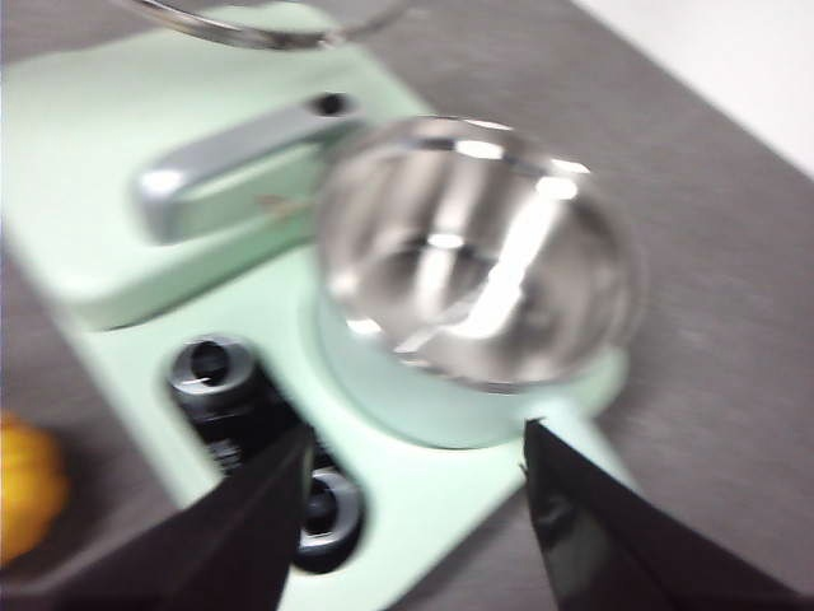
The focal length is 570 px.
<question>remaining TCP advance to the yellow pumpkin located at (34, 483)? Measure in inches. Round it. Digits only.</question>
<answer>5</answer>
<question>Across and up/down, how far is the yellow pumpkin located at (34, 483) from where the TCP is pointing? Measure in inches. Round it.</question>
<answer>left: 7 and down: 4</answer>
